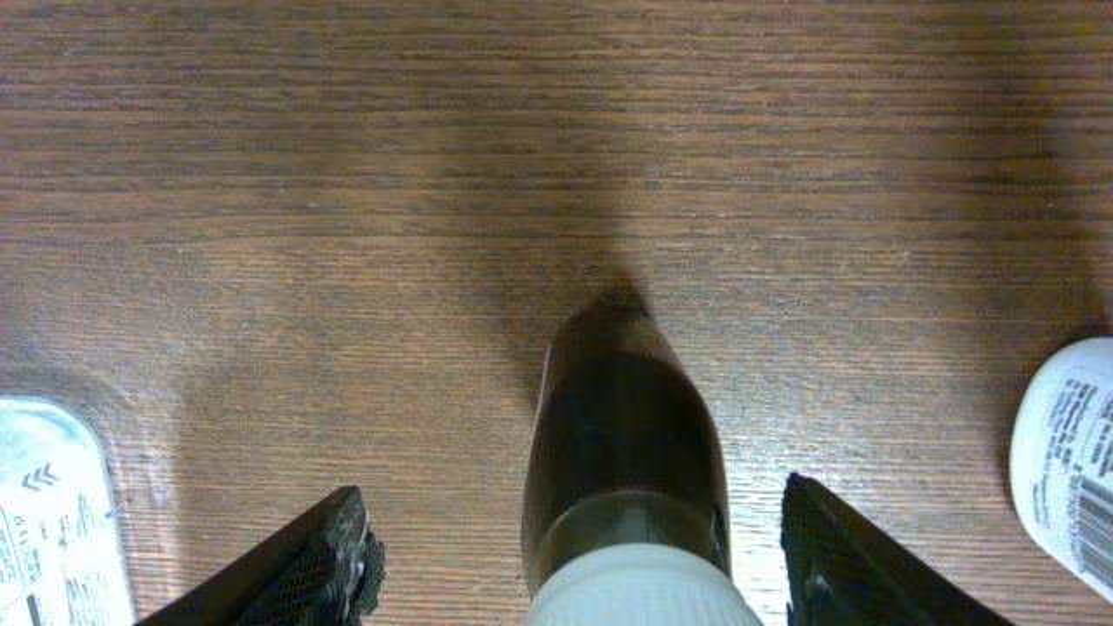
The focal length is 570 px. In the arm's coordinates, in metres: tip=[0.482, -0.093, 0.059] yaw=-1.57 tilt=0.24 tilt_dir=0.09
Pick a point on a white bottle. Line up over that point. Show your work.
White bottle: at (1061, 459)
Spot straight below the gripper: (557, 392)
Offset right in the picture ≈ 0.124 m
Offset up in the picture ≈ -0.009 m
Picture right, in the arm's axes = (cos(yaw), sin(yaw)) = (cos(-1.57), sin(-1.57)) = (0.001, -1.000)
Picture up, in the arm's axes = (-sin(yaw), cos(yaw)) = (1.000, 0.001)
Move = offset right × picture right + offset up × picture up = 0.124 × (0.001, -1.000) + (-0.009) × (1.000, 0.001) = (-0.009, -0.124) m
Target = tip + move = (0.482, -0.093) + (-0.009, -0.124) = (0.473, -0.217) m
Length of the move = √((-0.009)² + (-0.124)²) = 0.124 m
Already lined up (within 0.02 m)? 0.124 ≥ 0.02, so no
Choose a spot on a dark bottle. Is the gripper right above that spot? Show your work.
Dark bottle: at (623, 484)
Spot straight below the gripper: (557, 392)
Offset right in the picture ≈ 0.010 m
Offset up in the picture ≈ 0.015 m (measured in the arm's xy plane; from this camera angle, the point appears below the landing spot)
Picture right, in the arm's axes = (cos(yaw), sin(yaw)) = (cos(-1.57), sin(-1.57)) = (0.001, -1.000)
Picture up, in the arm's axes = (-sin(yaw), cos(yaw)) = (1.000, 0.001)
Move = offset right × picture right + offset up × picture up = 0.010 × (0.001, -1.000) + 0.015 × (1.000, 0.001) = (0.015, -0.010) m
Target = tip + move = (0.482, -0.093) + (0.015, -0.010) = (0.497, -0.103) m
Length of the move = √(0.015² + (-0.010)²) = 0.018 m
Lined up (within 0.02 m)? 0.018 < 0.02, so yes
